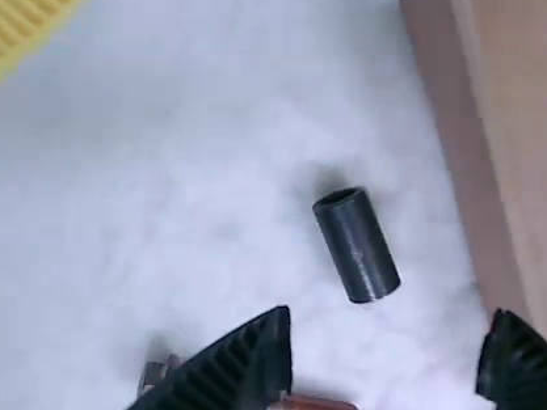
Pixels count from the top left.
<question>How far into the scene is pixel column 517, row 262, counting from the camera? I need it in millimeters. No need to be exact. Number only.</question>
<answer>161</answer>
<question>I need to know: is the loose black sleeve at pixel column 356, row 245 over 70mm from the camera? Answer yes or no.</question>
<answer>yes</answer>
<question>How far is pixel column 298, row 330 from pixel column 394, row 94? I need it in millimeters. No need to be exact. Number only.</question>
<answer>82</answer>
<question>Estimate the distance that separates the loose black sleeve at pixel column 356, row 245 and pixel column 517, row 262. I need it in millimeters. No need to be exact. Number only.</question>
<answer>47</answer>
